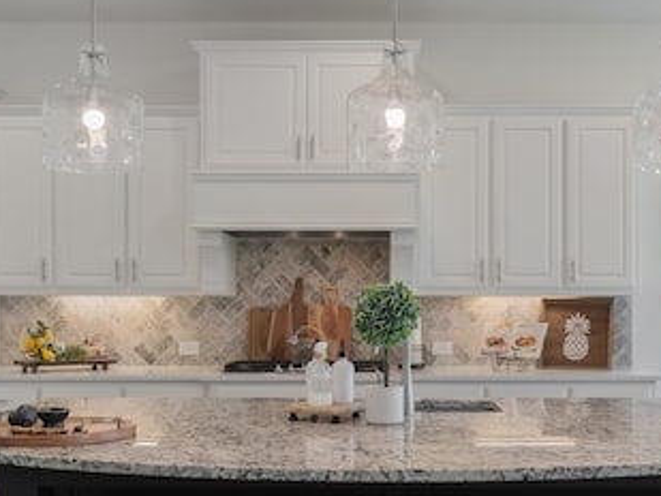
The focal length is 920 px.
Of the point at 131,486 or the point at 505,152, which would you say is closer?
the point at 131,486

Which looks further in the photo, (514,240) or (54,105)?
(514,240)

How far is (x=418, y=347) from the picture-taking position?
5.20 meters

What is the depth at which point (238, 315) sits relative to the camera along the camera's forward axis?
17.8ft

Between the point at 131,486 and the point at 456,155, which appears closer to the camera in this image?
the point at 131,486

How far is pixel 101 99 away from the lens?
3.08 meters

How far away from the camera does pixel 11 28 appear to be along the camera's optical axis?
557 cm

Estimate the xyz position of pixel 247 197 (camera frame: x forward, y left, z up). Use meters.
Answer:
(4.90, 0.43, 0.26)

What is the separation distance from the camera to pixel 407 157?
3038 mm

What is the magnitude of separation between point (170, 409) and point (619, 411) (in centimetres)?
154

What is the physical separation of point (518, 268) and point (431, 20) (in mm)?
1520

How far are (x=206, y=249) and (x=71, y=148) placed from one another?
6.64 ft

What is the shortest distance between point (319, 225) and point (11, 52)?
2.19 metres

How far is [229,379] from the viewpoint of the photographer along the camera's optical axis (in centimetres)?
479

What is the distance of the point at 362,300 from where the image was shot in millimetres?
2737

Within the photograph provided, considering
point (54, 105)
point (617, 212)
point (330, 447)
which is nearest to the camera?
point (330, 447)

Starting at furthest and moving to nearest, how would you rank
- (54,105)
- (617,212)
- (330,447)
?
(617,212), (54,105), (330,447)

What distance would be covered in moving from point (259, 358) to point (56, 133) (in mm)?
2467

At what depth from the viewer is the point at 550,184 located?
16.3 ft

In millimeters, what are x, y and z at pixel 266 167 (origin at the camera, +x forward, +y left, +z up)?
(4920, 335, 422)

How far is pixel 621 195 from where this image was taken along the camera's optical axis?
4936 mm

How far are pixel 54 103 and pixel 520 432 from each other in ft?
6.01

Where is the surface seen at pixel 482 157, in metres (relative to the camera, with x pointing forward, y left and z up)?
(5.01, -0.83, 0.50)
